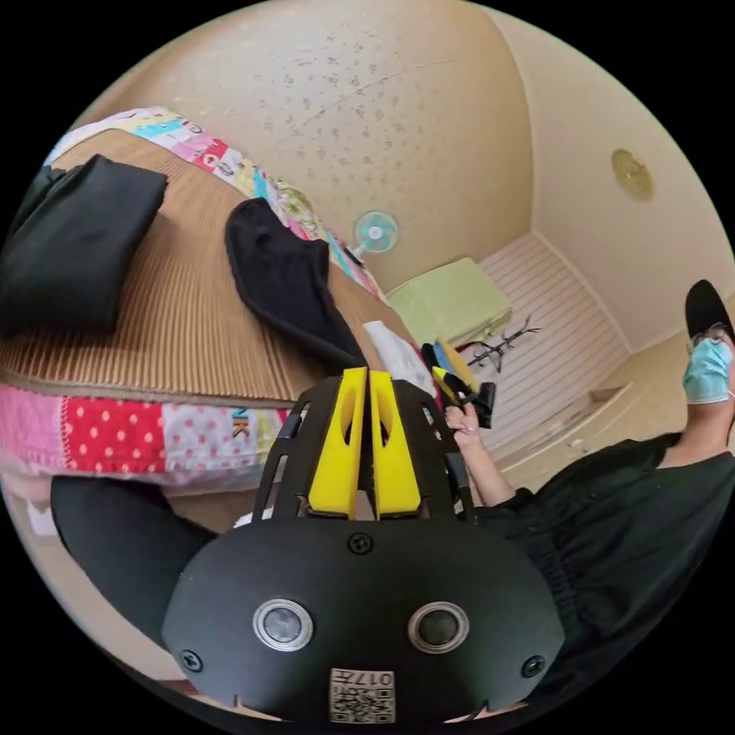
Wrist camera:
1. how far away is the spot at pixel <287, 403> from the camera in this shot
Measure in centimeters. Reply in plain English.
Measured from the camera, the spot at pixel <287, 403> is 33.5 centimeters away.
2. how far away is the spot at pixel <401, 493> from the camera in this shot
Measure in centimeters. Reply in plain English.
Measured from the camera, the spot at pixel <401, 493> is 6.5 centimeters away.
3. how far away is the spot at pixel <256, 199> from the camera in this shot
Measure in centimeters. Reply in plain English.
Measured from the camera, the spot at pixel <256, 199> is 59.6 centimeters away.
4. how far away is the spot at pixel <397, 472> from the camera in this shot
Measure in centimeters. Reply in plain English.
Measured from the camera, the spot at pixel <397, 472> is 7.1 centimeters away.
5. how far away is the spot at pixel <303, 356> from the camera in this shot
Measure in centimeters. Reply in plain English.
Measured from the camera, the spot at pixel <303, 356> is 42.7 centimeters away.
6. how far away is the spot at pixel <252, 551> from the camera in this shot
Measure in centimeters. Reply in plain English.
Measured from the camera, the spot at pixel <252, 551> is 4.1 centimeters away.
